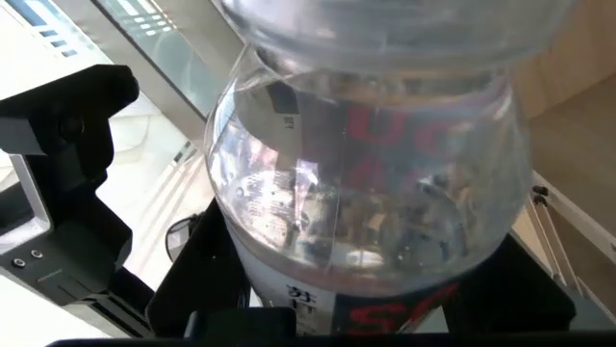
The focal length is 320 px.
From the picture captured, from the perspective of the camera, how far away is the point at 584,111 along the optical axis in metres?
0.740

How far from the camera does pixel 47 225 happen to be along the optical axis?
219 mm

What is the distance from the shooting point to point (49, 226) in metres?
0.220

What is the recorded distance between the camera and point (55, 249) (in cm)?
23.2

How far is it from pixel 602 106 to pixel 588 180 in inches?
9.36

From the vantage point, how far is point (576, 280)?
965 mm

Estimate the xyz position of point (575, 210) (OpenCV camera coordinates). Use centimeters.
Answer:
(49.1, 7.3, 57.9)

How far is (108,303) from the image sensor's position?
264 millimetres

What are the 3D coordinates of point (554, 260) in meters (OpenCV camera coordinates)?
(0.772, 0.281, 0.984)

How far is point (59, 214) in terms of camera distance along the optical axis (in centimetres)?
22.1

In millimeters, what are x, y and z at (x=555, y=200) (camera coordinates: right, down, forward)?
(489, 59, 621)

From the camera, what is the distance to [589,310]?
3.146 feet

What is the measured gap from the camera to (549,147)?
2.373ft

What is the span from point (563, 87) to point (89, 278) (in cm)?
95.9
